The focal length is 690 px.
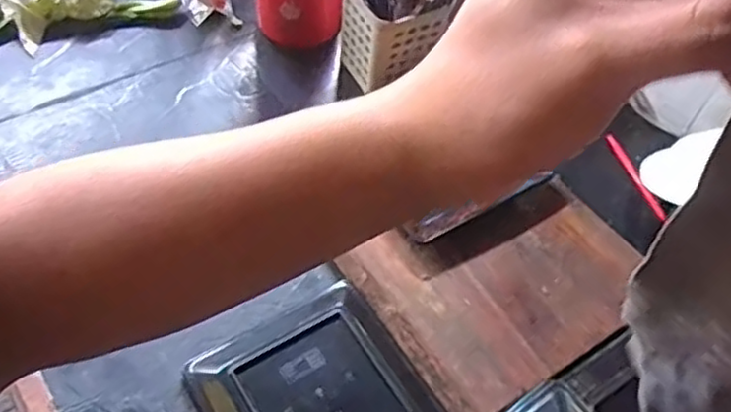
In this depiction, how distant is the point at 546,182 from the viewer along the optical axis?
32.17 inches

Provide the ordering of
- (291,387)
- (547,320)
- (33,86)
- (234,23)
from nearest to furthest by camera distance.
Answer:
(291,387)
(547,320)
(33,86)
(234,23)

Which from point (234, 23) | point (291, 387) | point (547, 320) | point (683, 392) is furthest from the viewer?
point (234, 23)

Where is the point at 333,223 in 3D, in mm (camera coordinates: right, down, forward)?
(-13, 7, 281)

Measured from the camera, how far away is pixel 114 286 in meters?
0.307

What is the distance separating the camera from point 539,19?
0.718 feet

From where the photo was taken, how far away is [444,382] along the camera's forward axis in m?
0.685

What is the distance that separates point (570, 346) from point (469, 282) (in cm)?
11.4

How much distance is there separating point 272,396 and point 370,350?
0.105 meters

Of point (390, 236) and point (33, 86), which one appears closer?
point (390, 236)

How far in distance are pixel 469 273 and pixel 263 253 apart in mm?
475

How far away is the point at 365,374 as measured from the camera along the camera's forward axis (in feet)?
2.199

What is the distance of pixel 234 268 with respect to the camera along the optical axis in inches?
11.89

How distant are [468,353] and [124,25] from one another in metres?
0.642

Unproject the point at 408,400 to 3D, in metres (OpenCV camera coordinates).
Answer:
(0.039, 0.180, 0.665)

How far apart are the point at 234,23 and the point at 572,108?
0.814 metres

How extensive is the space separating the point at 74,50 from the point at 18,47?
7.2 centimetres

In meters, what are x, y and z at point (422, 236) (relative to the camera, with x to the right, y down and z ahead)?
(0.059, 0.031, 0.751)

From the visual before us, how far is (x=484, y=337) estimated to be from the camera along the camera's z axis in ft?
2.320

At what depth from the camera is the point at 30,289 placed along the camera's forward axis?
1.018 feet

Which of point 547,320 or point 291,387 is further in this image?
point 547,320

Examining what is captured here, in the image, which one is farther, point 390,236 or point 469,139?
point 390,236

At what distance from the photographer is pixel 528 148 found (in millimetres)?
233
